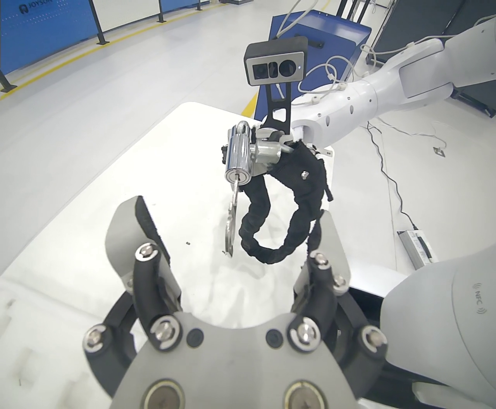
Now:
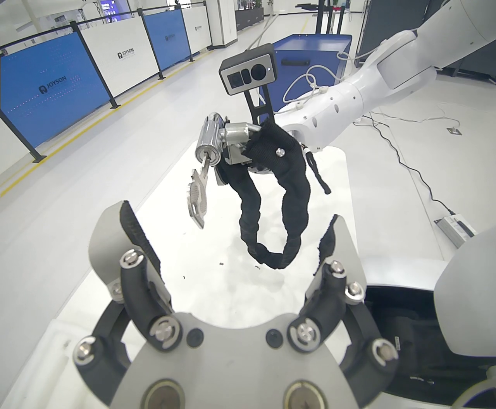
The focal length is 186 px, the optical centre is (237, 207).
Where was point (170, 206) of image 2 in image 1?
[143, 171]
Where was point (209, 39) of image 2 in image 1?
out of view
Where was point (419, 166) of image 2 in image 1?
[398, 177]
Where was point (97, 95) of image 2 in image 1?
[83, 26]
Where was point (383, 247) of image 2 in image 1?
[346, 246]
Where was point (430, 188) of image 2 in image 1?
[402, 200]
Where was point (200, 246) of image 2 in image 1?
[169, 221]
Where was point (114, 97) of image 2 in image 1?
[103, 31]
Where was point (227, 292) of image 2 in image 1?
[188, 273]
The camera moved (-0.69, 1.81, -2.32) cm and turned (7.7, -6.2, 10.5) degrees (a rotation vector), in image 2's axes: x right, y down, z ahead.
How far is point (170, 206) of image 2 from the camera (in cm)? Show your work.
Same point in image 1: (143, 171)
Lens distortion: small
Without the rotation = (143, 171) rotated by (-7.7, 6.2, -10.5) degrees = (165, 212)
Disparity in y = 212 - 206 = 6 px, too small to triangulate
Depth ≈ 55.6 cm
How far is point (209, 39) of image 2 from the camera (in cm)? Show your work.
Same point in image 1: out of view, so can't triangulate
Depth ≈ 467.0 cm
